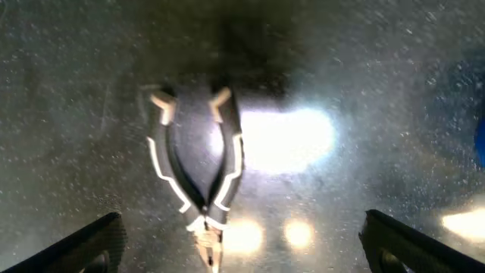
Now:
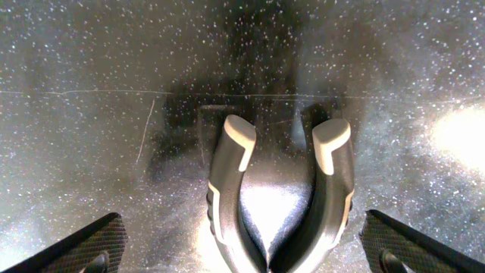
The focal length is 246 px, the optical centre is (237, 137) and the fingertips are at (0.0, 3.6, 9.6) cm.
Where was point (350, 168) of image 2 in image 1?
[234, 117]
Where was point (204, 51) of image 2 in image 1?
[136, 51]
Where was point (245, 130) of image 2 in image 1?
[165, 98]
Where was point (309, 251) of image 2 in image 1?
[222, 182]
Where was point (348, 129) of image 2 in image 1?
[228, 92]
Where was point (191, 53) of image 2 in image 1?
[127, 53]
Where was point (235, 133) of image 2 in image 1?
[158, 100]
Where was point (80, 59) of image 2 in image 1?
[58, 62]
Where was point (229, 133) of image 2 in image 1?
[155, 101]
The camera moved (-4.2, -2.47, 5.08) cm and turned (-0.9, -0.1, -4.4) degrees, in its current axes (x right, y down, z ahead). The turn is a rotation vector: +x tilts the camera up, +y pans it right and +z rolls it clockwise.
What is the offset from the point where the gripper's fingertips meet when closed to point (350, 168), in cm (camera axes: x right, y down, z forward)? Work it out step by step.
Same point in image 1: (234, 117)
Lens distortion: small
Without the rotation = (234, 117) rotated by (0.9, 0.1, 4.4) degrees = (236, 113)
Shift in x = 236 - 350 = -114 px
Pixels from centre = 236 - 237 = -1 px
Depth = (focal length × move right - pixels from centre × move ahead) / shift = (246 × (-4.2) - (-1) × 5.08) / (-114) = (-1033.2 - (-5.08)) / (-114) = -1028.12 / (-114) = 9.0 cm
Right of the camera = (x - centre x) × depth / focal length = (350 - 237) × 9.0 / 246 = 4.1 cm
Down from the camera = (y - centre y) × depth / focal length = (168 - 137) × 9.0 / 246 = 1.1 cm
From the fingertips = (right, down, depth) - fingertips = (4.1, 1.1, 9.0) - (0.0, 3.6, 9.6) = (4.1, -2.5, -0.6) cm
Would the fingertips close on that exact spot? no
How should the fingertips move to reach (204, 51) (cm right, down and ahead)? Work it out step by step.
Same point in image 1: (136, 51)
Lens distortion: small
Without the rotation = (136, 51) rotated by (0.9, 0.1, 4.4) degrees = (143, 39)
Shift in x = 143 - 204 = -61 px
Pixels from centre = 143 - 237 = -94 px
Depth = (focal length × move right - pixels from centre × move ahead) / shift = (246 × (-4.2) - (-94) × 5.08) / (-61) = (-1033.2 - (-477.52)) / (-61) = -555.68 / (-61) = 9.1 cm
Right of the camera = (x - centre x) × depth / focal length = (204 - 237) × 9.1 / 246 = -1.2 cm
Down from the camera = (y - centre y) × depth / focal length = (51 - 137) × 9.1 / 246 = -3.2 cm
From the fingertips = (right, down, depth) - fingertips = (-1.2, -3.2, 9.1) - (0.0, 3.6, 9.6) = (-1.2, -6.8, -0.5) cm
Would the fingertips close on that exact spot? no
